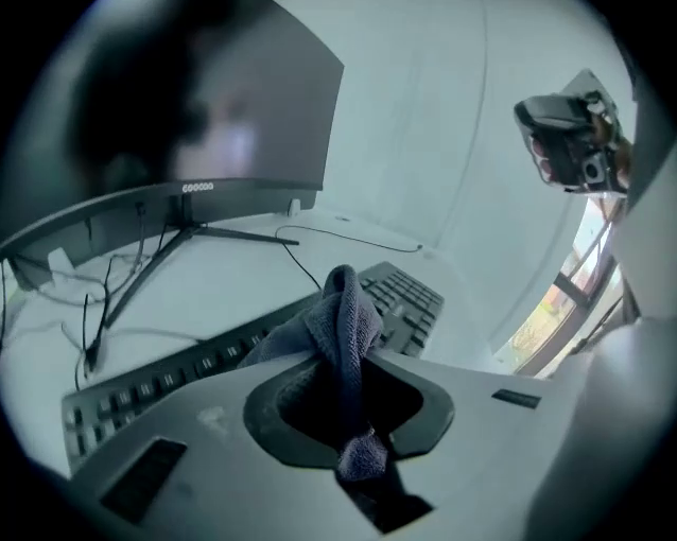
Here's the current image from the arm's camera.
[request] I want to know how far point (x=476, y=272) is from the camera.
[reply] 57.5 cm
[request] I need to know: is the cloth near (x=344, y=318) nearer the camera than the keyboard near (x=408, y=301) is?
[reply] Yes
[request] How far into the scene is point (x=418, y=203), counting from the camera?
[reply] 60.8 cm
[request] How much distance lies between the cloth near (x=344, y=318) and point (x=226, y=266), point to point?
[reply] 20.7 cm
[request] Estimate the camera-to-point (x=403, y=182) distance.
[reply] 60.7 cm
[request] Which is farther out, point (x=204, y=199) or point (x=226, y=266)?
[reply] Point (x=204, y=199)
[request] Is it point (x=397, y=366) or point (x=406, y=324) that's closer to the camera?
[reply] Point (x=397, y=366)
